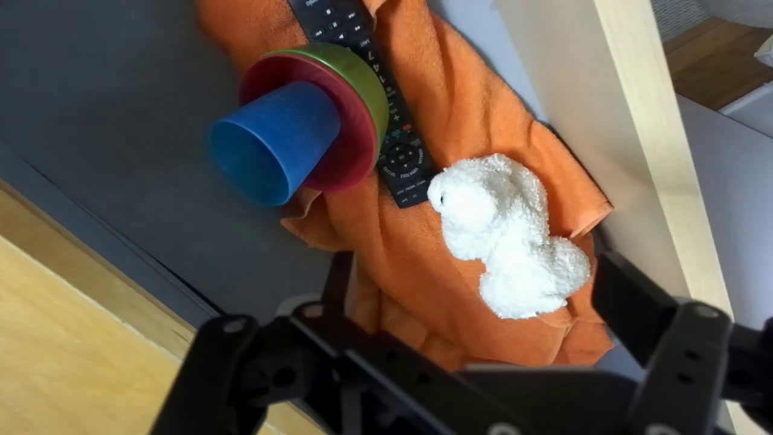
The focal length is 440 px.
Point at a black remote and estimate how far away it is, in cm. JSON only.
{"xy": [334, 20], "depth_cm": 34.2}
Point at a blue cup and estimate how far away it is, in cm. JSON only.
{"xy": [272, 139], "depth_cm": 29.5}
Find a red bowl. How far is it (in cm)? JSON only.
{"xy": [345, 167], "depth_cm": 36.1}
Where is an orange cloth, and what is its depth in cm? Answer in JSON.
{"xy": [414, 298], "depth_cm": 52.3}
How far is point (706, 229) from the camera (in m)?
0.305
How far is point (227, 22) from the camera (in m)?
0.342
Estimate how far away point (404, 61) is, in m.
0.375
